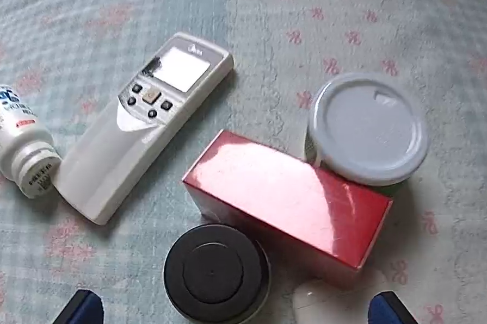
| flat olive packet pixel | Not in the image. |
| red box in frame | 1. |
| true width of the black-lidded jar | 53 mm. |
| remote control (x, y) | [146, 125] |
